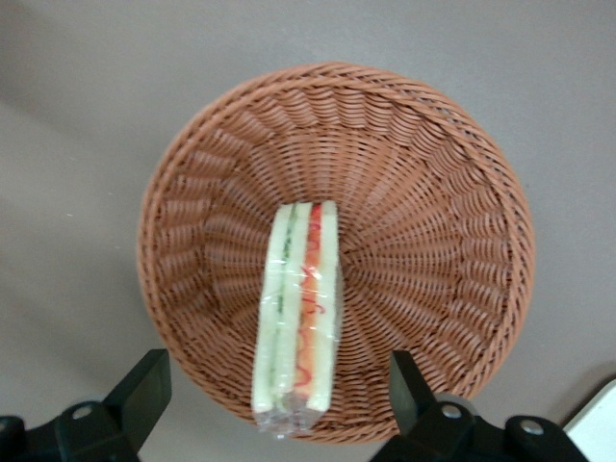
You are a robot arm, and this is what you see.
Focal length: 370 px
The range from the camera to the basket near column 433, row 145 is 270 millimeters.
The range from the camera to the spot at pixel column 66, row 146 is 332 millimeters.
The range from the camera to the spot at pixel column 522, row 319 is 264 millimeters.
The range from the camera to the spot at pixel column 474, row 400 is 342 millimeters.
The range from the camera to the spot at pixel column 333, row 343 is 241 millimeters.
The range from the camera to the spot at pixel column 574, row 306 is 312 millimeters.
The distance between the lens and the spot at pixel column 254, row 211 is 314 millimeters.
